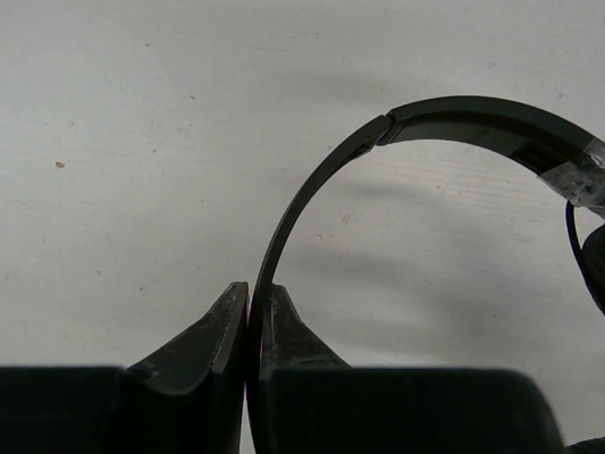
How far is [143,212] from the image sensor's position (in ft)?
0.97

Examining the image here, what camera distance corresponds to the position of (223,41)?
0.940ft

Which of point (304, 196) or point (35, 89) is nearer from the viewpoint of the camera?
point (304, 196)

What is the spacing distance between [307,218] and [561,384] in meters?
0.18

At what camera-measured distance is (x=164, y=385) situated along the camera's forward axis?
6.6 cm

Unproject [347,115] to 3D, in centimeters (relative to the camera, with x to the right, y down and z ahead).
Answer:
(2.7, -6.8, 27.8)

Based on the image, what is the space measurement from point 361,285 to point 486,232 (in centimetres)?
8.0

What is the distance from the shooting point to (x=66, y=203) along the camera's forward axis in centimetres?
30.2

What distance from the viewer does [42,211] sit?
305 mm

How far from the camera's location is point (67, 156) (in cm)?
30.1

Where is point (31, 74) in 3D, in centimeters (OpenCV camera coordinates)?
(-19.1, -10.8, 30.3)

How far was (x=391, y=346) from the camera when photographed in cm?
27.7

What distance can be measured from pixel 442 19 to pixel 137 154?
20.7cm

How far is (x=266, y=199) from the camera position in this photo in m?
0.28

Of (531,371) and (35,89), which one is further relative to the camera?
(35,89)

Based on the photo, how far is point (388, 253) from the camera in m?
0.28

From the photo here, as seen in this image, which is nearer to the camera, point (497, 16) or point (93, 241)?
point (497, 16)

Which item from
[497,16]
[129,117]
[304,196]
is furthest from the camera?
[129,117]

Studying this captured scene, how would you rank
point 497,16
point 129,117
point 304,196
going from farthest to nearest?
point 129,117, point 497,16, point 304,196

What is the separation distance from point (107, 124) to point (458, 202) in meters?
0.23

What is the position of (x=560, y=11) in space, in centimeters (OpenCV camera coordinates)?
(14.5, -12.1, 26.3)

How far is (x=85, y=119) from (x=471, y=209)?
259 millimetres

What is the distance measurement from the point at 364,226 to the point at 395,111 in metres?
0.15
